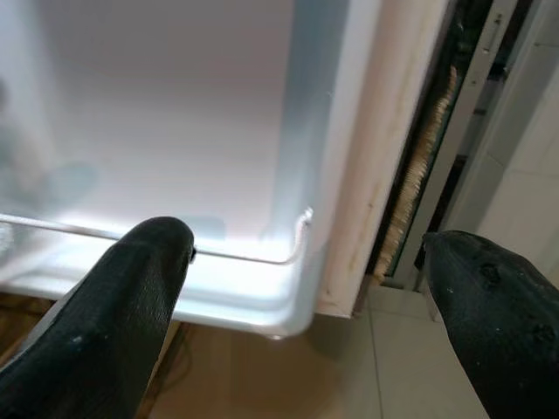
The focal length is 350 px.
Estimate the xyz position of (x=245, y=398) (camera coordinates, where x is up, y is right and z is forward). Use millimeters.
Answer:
(-453, -79, 831)

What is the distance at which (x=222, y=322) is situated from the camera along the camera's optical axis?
227 mm

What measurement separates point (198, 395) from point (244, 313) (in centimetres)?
72.5

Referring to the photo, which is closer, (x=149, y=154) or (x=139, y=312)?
(x=139, y=312)

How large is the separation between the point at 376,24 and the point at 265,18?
0.080 m

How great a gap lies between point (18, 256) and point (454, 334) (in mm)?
276

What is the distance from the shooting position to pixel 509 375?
2.65 inches

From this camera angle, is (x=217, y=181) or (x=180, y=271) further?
(x=217, y=181)

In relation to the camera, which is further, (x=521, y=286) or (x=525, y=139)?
(x=525, y=139)

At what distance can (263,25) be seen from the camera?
199 mm

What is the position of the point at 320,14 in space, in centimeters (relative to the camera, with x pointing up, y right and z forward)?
(10.4, 2.2, 19.0)

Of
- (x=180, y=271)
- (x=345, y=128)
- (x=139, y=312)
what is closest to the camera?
(x=139, y=312)

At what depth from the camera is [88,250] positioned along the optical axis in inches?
9.99

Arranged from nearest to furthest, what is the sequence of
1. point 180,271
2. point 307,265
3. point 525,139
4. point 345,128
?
point 180,271, point 345,128, point 307,265, point 525,139

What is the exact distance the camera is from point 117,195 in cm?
26.5

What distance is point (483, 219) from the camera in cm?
90.3

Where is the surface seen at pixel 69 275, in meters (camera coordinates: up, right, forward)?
(-0.047, -0.142, 0.238)

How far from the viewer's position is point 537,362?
6.1 centimetres

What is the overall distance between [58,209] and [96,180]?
0.041m

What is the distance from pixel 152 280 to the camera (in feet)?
0.238

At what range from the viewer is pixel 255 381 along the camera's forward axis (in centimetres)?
86.3

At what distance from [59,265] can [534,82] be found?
0.960m

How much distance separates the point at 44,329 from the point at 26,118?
241 mm
